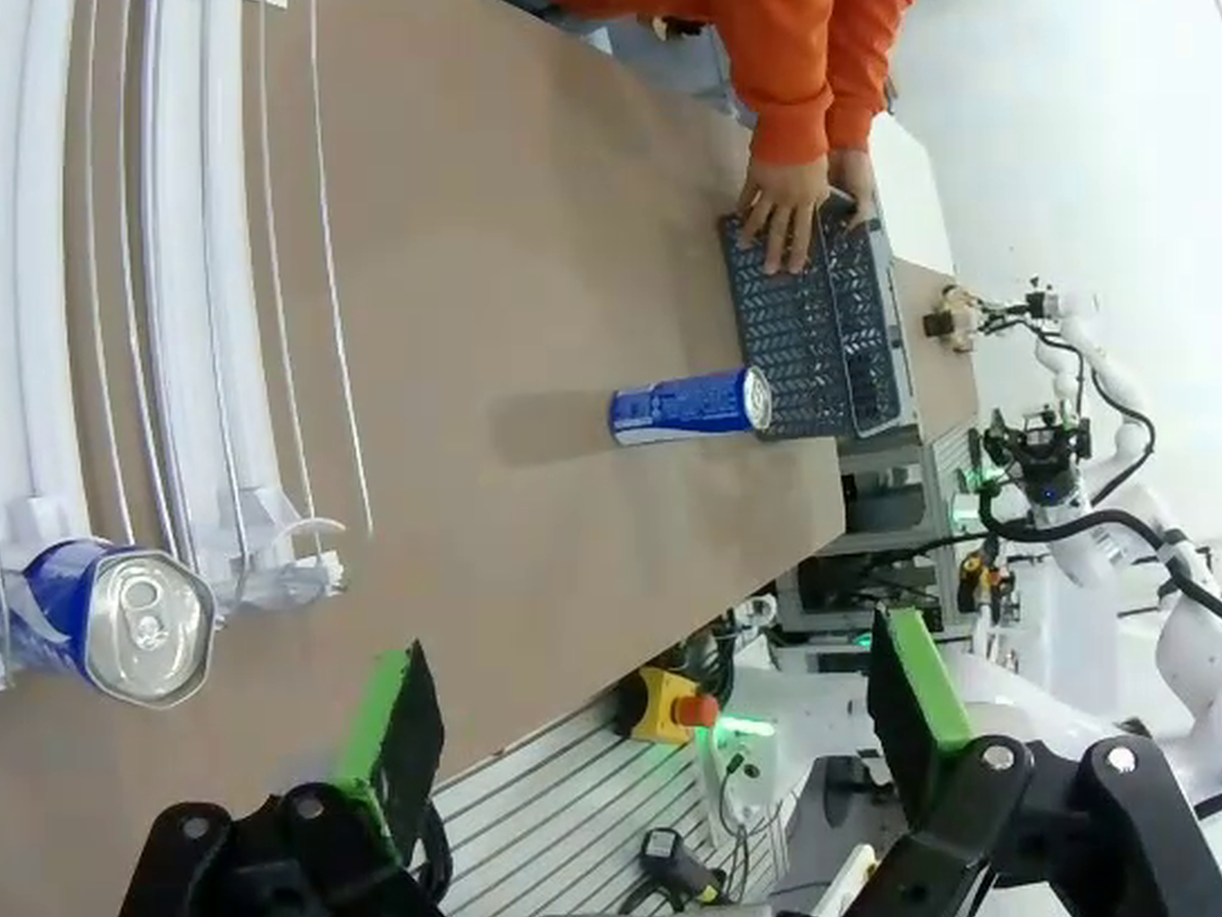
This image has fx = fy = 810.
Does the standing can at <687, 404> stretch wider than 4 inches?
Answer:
No.
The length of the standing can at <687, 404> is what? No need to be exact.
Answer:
Estimated 6 inches.
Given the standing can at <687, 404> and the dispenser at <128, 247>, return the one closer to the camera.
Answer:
The dispenser is closest.
